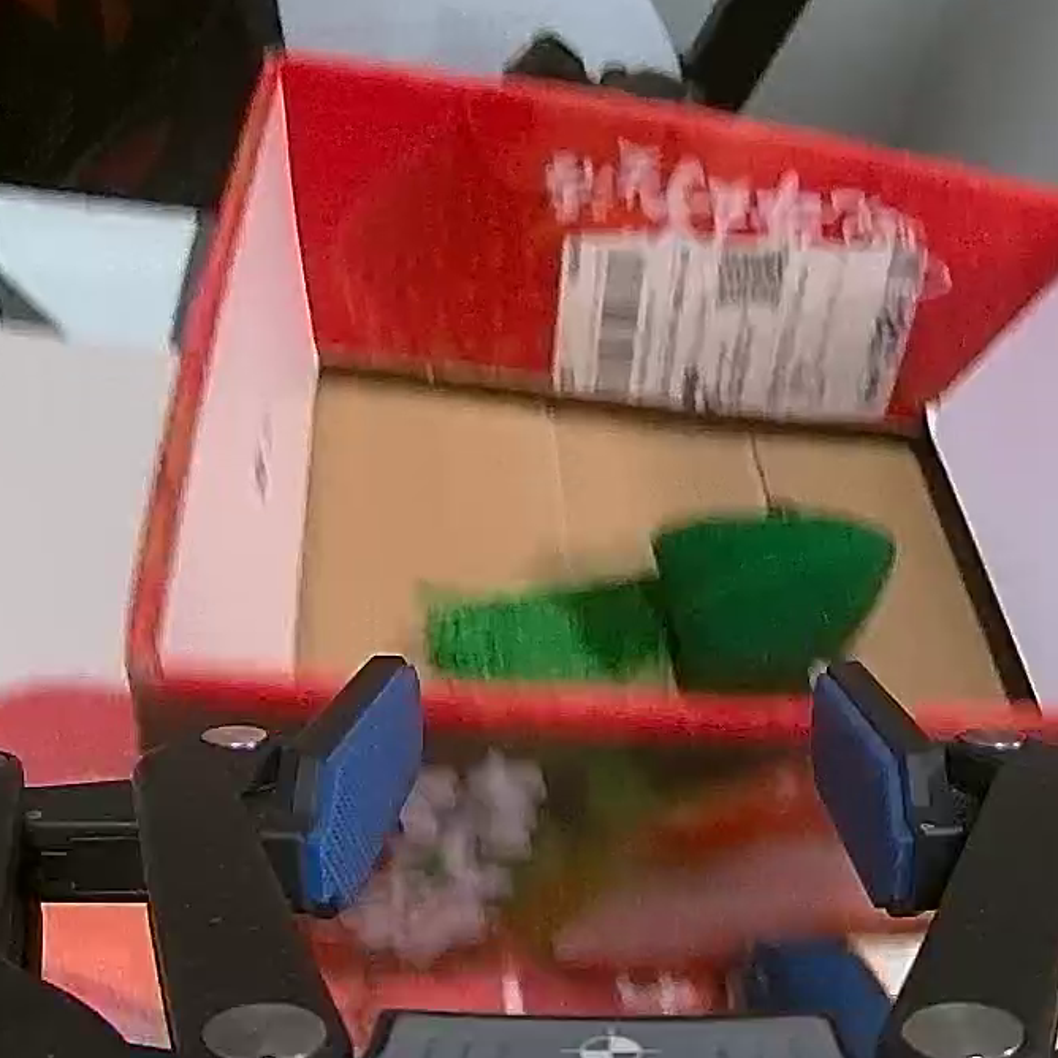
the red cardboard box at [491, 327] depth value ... 40.5 cm.
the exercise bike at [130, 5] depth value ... 83.3 cm.
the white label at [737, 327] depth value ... 41.7 cm.
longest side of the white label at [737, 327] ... 12.8 cm.
